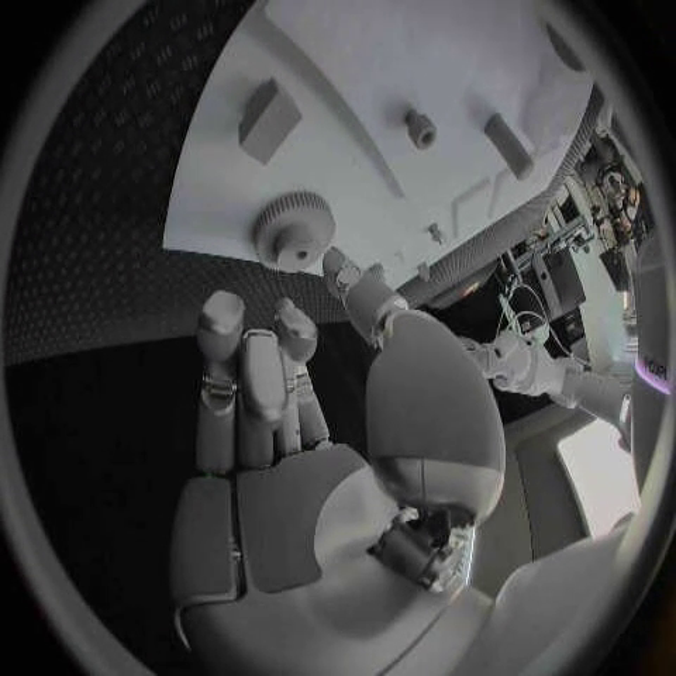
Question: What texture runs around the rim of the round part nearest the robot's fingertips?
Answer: Ridged teeth

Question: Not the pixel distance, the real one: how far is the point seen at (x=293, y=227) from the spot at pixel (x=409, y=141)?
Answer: Looks like 8.6cm.

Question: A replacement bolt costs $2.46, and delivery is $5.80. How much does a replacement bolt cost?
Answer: A replacement bolt costs $2.46.

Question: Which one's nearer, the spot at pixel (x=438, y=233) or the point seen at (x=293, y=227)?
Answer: I'd say the point seen at (x=293, y=227).

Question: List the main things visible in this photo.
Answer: Robotic hand, pale work surface, grey parts, another robot arm, cables

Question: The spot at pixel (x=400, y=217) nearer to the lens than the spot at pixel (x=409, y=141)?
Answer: No.

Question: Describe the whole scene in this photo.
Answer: A robotic hand with several fingers reaches toward a pale work surface holding a few grey parts. Another robot arm and some cables and equipment are visible on the right. The view is rounded and dark at the edges, as if through a wide-angle lens.

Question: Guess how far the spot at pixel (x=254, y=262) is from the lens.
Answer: Its depth is about 15.7cm.

